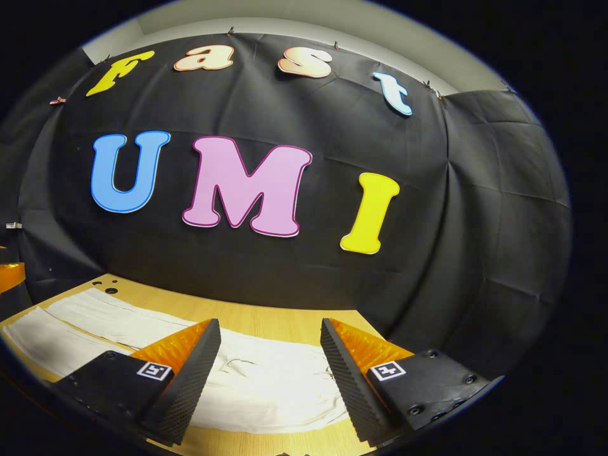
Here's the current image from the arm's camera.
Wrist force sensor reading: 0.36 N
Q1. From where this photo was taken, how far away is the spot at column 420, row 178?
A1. Roughly 64.8 cm from the viewpoint.

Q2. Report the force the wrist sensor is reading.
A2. 0.36 N

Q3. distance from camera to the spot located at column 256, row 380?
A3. Looks like 30.5 cm.

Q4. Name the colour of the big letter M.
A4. The letter M is pinkish purple with a darker outline.

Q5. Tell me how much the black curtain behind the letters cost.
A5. I can't tell the curtain's price from a photo.

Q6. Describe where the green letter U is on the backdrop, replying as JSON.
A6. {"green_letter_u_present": false, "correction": "The letter U is blue, not green", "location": "left end of the lower row of letters"}

